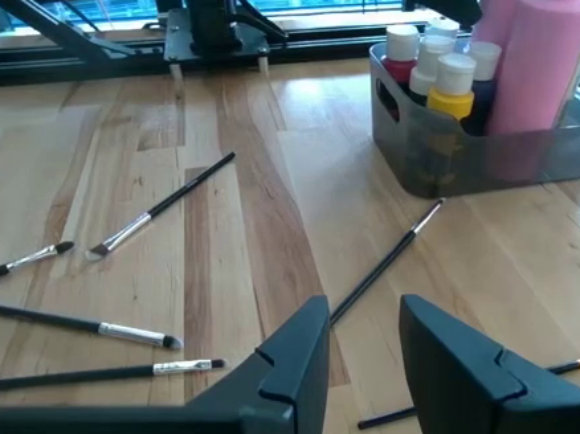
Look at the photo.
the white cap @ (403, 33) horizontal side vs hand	right
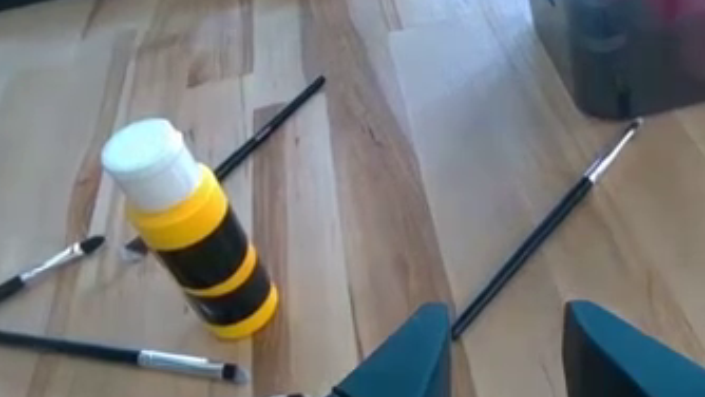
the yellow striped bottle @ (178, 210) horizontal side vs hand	left
